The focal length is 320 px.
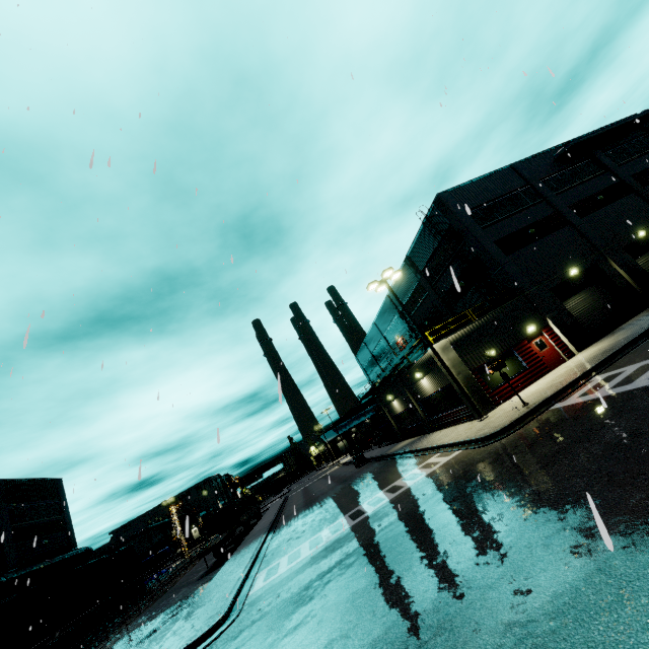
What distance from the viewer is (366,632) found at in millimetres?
5695

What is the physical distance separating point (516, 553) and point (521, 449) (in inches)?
224

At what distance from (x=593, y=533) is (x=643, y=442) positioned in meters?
2.97

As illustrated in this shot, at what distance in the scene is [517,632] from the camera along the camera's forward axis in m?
3.93

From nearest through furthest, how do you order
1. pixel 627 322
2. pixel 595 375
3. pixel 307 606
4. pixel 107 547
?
1. pixel 307 606
2. pixel 595 375
3. pixel 627 322
4. pixel 107 547

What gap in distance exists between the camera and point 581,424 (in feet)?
30.6

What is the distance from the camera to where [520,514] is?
6500 mm

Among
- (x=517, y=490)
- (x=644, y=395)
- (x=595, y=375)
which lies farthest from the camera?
(x=595, y=375)

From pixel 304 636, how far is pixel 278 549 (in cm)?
1228

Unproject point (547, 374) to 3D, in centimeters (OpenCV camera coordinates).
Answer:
(1359, 306, 1981)

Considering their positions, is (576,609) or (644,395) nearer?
(576,609)

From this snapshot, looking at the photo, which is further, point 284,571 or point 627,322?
point 627,322

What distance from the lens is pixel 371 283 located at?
66.8 ft

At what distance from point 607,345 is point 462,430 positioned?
894 centimetres

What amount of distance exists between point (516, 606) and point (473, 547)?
218 cm

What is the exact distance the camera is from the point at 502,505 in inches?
289

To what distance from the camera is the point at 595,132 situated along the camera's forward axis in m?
28.3

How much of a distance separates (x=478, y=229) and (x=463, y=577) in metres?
23.7

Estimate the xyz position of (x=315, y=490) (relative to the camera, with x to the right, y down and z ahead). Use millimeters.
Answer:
(-1045, 20102, 39344)

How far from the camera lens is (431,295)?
3183 centimetres

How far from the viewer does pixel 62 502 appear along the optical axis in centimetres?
3469

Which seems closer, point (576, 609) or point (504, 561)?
point (576, 609)

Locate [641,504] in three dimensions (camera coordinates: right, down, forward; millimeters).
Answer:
(4692, 2665, 4805)
